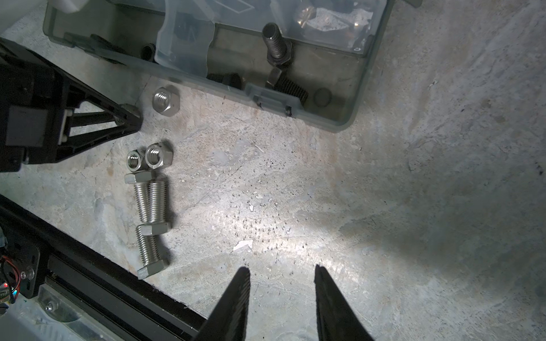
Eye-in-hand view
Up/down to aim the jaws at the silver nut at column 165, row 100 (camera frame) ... up
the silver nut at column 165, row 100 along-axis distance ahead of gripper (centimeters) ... 14.4
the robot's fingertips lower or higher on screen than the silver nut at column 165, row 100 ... lower
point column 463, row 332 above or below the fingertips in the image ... below
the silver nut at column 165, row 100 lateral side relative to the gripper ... left
